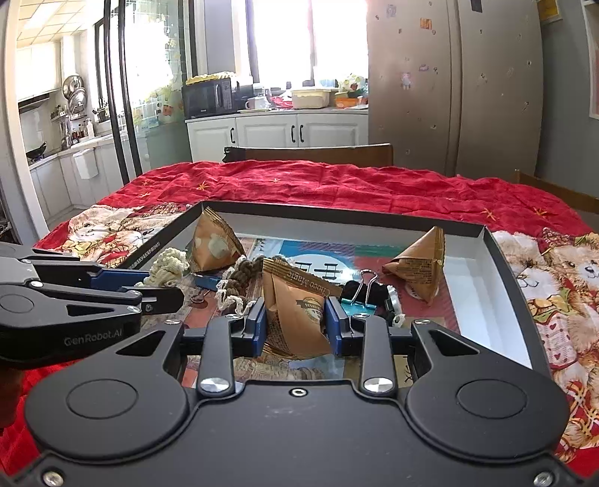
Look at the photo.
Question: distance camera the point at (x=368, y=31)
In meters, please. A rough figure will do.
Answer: 0.99

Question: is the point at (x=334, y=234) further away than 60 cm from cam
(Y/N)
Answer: N

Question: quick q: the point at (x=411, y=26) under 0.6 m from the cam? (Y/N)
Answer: N

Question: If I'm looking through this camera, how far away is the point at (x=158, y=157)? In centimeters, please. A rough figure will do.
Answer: 192

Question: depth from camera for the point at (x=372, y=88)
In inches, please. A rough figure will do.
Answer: 44

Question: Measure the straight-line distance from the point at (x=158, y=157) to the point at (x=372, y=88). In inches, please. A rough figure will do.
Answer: 64

